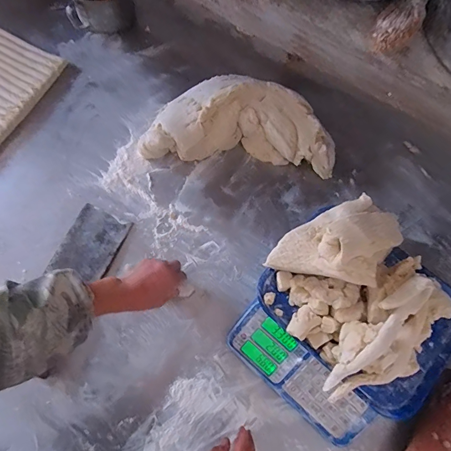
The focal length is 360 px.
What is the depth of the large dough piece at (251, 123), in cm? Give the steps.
Opposite edges: (139, 138), (335, 160)
True span ≈ 41.2 cm
Span in pixels = √((335 − 139)² + (160 − 138)²) = 197 px
Distance = focal length × true span ÷ span in pixels = 360 × 41.2 ÷ 197 = 75.3 cm
